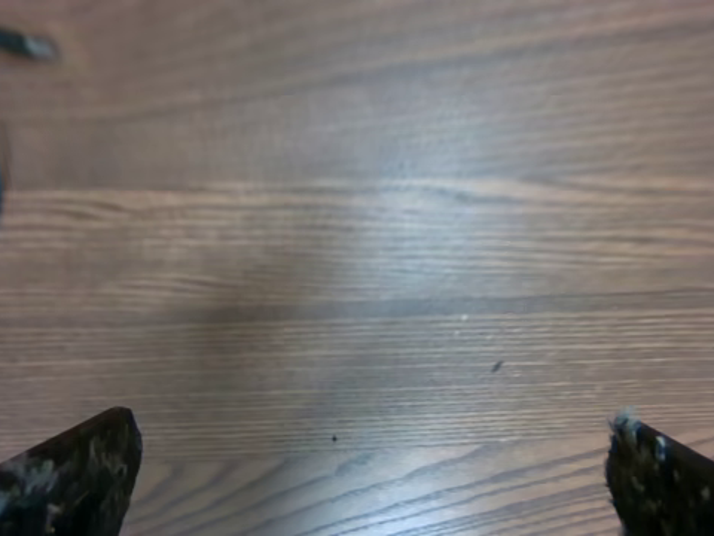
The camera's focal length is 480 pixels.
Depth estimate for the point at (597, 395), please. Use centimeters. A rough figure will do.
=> 30 cm.
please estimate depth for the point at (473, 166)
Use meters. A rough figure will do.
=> 0.29 m.
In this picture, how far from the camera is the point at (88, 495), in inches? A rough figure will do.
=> 3 in.
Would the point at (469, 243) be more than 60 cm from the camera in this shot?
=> No.
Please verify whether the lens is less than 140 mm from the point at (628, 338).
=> No.
